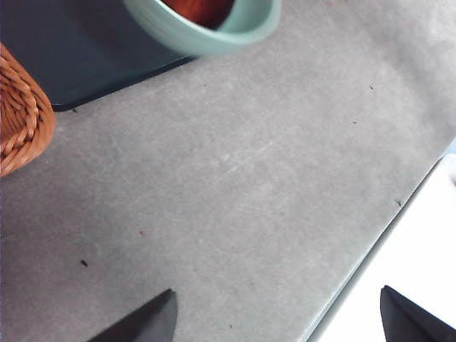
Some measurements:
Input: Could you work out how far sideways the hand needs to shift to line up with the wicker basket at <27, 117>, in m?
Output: Left by 0.146 m.
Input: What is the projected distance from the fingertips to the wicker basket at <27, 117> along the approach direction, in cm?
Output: Approx. 12.3 cm.
